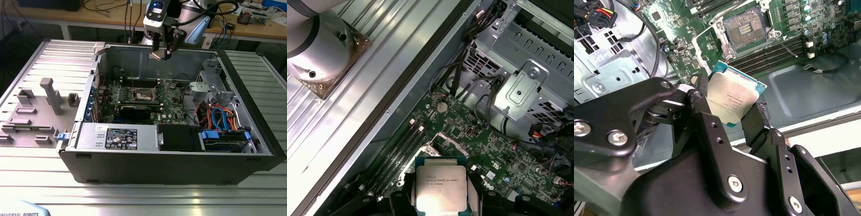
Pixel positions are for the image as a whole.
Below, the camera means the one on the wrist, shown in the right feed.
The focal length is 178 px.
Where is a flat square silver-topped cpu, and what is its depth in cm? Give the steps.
Location: (732, 95)
Edges: (708, 82), (750, 108)
Size in the image = √((750 − 708)² + (108 − 82)²) = 49 px
Real size ≈ 4.2 cm
Distance = focal length × real size / size in the image = 178 × 4.2 / 49 = 15.3 cm
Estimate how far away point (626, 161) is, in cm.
6.1
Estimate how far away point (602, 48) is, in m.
0.262
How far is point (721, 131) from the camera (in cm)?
8.5
